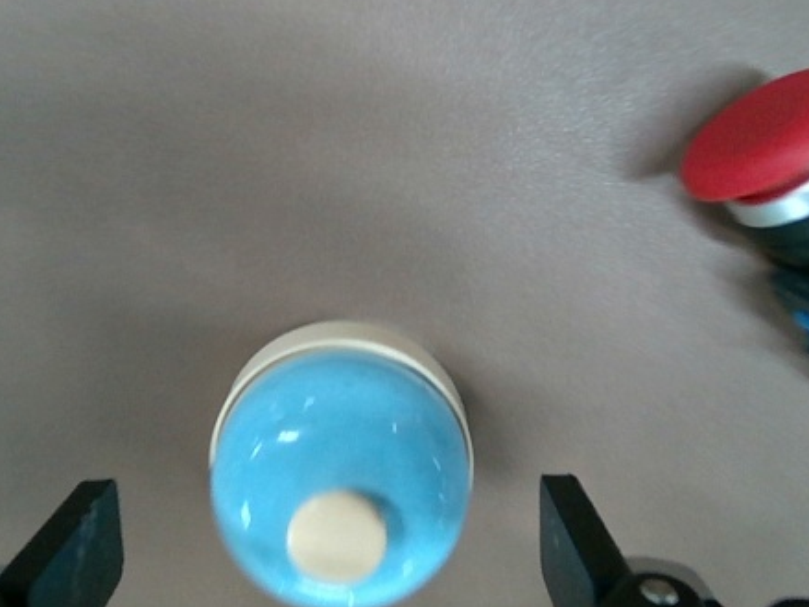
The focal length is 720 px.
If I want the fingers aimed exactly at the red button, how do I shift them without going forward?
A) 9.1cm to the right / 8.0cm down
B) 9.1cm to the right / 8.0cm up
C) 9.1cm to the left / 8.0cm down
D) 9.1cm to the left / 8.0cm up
B
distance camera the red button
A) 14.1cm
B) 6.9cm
A
